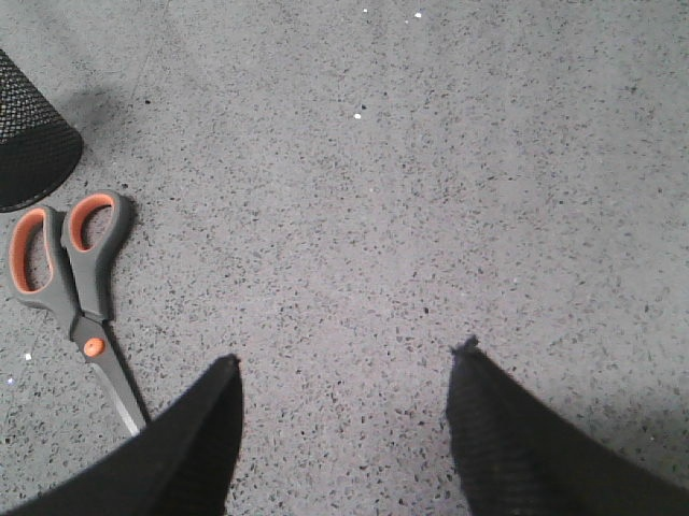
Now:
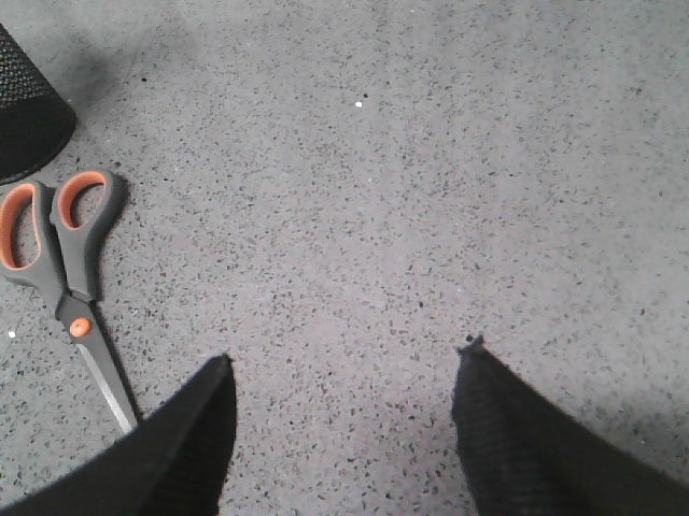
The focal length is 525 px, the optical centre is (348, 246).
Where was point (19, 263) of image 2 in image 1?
[33, 287]
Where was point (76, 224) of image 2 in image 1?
[87, 246]
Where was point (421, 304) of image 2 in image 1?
[426, 310]
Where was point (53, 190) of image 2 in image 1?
[63, 214]
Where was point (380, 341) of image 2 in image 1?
[387, 348]
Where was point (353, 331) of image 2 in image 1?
[360, 340]
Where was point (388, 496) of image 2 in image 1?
[400, 502]
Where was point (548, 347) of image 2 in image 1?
[554, 348]
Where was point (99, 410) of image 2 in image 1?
[115, 427]
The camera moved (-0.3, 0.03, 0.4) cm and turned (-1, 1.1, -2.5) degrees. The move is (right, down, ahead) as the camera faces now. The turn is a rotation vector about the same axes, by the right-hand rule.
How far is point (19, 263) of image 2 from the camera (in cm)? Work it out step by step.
In image 1: (33, 287)
Lens distortion: small
With the camera's turn undone = (33, 287) rotated by (1, -1.1, 2.5) degrees = (18, 264)
Parallax in x = 18 - 19 = -1 px, too small to triangulate
Depth ~ 30.7 cm
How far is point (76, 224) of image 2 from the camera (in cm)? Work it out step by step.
In image 1: (87, 246)
Lens distortion: small
With the camera's turn undone = (87, 246) rotated by (1, -1.1, 2.5) degrees = (75, 225)
Parallax in x = 75 - 76 = -1 px, too small to triangulate
Depth ~ 31.7 cm
